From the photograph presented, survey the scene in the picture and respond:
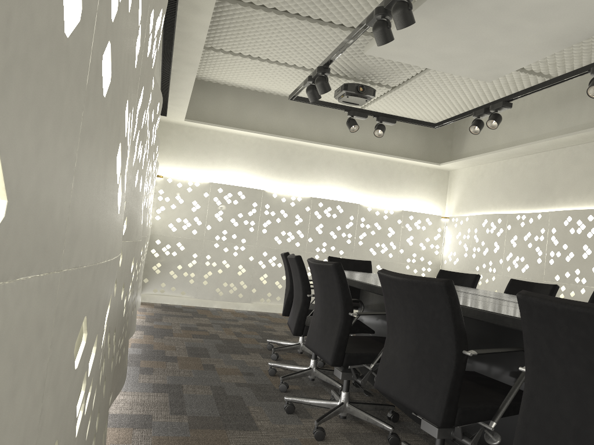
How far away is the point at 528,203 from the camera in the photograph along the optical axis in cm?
521

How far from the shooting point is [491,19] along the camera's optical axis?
2797mm

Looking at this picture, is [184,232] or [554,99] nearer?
[554,99]

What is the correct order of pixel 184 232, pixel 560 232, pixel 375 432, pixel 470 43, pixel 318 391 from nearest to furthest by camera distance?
1. pixel 375 432
2. pixel 318 391
3. pixel 470 43
4. pixel 560 232
5. pixel 184 232

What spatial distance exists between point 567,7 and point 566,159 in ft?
8.33

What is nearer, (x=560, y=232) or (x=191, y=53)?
(x=191, y=53)

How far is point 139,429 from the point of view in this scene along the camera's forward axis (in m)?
2.06

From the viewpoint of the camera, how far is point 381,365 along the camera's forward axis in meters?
1.91

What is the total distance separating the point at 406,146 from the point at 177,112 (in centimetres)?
293

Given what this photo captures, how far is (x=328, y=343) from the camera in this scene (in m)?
2.28

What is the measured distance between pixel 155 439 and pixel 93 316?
164 cm

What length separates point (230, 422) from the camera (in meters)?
2.26

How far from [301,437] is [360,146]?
4666 mm

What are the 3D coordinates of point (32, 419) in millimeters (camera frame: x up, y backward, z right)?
(-142, -370, -190)

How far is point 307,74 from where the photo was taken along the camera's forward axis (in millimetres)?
5048

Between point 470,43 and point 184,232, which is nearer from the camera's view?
point 470,43

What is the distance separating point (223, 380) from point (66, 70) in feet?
9.06

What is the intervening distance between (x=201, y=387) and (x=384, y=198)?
423 cm

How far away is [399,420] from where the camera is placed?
8.41 feet

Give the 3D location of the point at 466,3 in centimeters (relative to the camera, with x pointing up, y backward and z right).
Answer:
(113, -266, 88)

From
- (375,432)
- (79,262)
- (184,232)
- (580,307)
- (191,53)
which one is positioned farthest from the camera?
(184,232)

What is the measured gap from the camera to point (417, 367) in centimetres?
169

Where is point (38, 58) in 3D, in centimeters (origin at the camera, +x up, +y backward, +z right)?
(9, -29, -14)
